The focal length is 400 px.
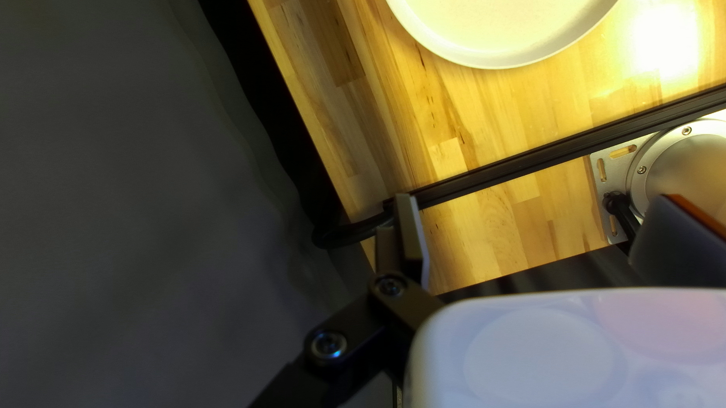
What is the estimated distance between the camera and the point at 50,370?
0.880 ft

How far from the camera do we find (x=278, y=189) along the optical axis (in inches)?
22.19

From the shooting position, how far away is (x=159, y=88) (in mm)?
427

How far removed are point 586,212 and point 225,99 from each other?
470mm

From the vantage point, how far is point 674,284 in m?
0.129

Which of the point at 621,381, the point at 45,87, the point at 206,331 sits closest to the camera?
the point at 621,381

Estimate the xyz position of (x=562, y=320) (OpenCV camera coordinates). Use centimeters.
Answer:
(3.6, 2.0, 7.3)

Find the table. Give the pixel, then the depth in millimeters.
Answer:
(484, 129), 447 millimeters

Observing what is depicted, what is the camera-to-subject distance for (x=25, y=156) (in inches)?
11.49

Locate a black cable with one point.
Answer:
[344,237]

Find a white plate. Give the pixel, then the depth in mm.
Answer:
(502, 58), 409 mm

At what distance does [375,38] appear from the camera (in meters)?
0.415

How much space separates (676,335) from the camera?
0.229 ft

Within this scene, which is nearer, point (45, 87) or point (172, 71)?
point (45, 87)

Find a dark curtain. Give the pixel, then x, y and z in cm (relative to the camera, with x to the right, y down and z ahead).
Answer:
(136, 188), at (-20.7, -2.0, 36.8)

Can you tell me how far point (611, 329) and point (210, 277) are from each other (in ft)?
1.312

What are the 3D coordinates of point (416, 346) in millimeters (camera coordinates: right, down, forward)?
(10, 25, 75)

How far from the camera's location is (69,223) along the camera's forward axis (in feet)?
1.006

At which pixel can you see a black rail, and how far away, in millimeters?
(560,153), 448 millimeters

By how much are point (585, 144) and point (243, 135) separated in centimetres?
41.3

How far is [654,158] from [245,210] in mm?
464
